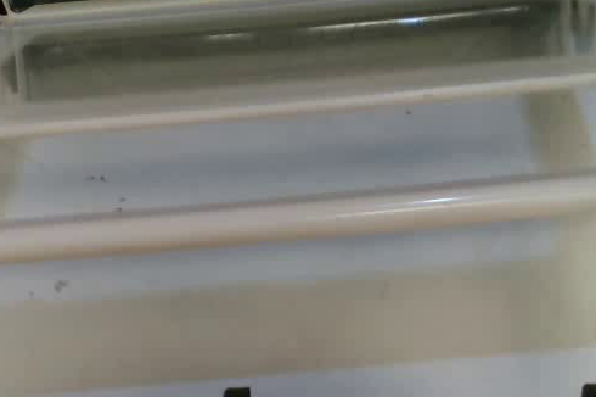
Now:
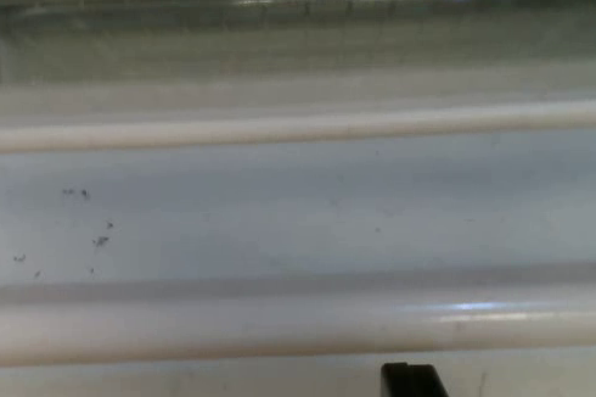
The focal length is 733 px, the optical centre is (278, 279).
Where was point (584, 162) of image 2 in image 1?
[461, 140]
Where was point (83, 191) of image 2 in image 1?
[101, 177]
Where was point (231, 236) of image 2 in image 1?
[211, 203]
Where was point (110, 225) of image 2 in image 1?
[123, 199]
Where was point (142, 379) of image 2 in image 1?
[154, 299]
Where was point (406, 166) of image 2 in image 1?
[335, 148]
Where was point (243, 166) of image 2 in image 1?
[218, 153]
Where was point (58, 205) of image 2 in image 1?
[84, 187]
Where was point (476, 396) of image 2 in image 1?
[381, 296]
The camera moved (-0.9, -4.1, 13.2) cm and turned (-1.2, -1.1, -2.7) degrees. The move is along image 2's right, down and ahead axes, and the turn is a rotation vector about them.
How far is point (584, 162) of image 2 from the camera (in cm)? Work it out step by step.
Match in image 1: (461, 140)
Lens distortion: small
Without the rotation = (461, 140) rotated by (1.2, 1.1, 2.7) degrees = (484, 132)
Parallax in x = 484 − 584 = -100 px
Pixels from centre = 484 − 278 = 206 px
Depth = (focal length × move right − pixels from centre × move ahead) ÷ parallax = (733 × (-0.9) − 206 × 13.2) ÷ (-100) = (-659.7 − 2719.2) ÷ (-100) = -3378.9 ÷ (-100) = 33.8 cm
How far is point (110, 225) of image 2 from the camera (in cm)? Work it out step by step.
Match in image 1: (123, 199)
Lens distortion: small
Without the rotation = (123, 199) rotated by (1.2, 1.1, 2.7) degrees = (142, 177)
Parallax in y = 177 − 225 = -48 px
Pixels from centre = 177 − 279 = -102 px
Depth = (focal length × move down − pixels from centre × move ahead) ÷ parallax = (733 × (-4.1) − (-102) × 13.2) ÷ (-48) = (-3005.3 − (-1346.4)) ÷ (-48) = -1658.9 ÷ (-48) = 34.6 cm
